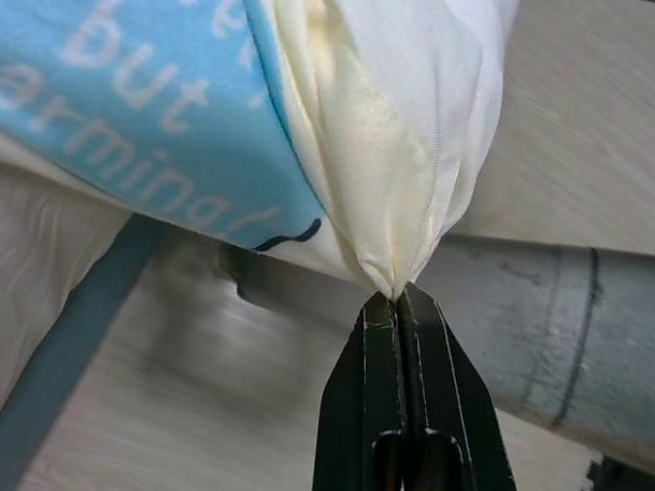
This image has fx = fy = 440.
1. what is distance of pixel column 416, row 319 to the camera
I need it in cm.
Close to 8.5 cm.
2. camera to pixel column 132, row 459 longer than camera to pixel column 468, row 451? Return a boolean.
True
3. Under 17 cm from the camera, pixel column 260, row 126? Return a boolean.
True
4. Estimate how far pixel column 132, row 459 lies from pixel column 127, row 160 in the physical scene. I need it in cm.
The distance is about 51.8 cm.
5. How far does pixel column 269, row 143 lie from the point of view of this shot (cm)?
Somewhere near 8.8 cm.
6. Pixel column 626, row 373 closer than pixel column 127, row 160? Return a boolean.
False
